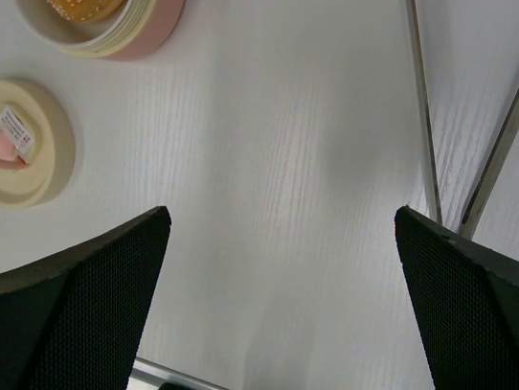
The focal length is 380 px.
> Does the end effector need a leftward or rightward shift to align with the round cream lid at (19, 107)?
Left.
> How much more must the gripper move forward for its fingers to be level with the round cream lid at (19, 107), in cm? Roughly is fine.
16 centimetres from the fingertips.
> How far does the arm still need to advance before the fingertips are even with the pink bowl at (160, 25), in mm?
167 millimetres forward.
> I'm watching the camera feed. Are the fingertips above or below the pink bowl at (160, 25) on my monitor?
In the camera image, the fingertips are below the pink bowl at (160, 25).
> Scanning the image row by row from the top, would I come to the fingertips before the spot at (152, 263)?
Yes.
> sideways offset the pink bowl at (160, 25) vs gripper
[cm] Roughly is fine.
Just about 9 centimetres to the left.
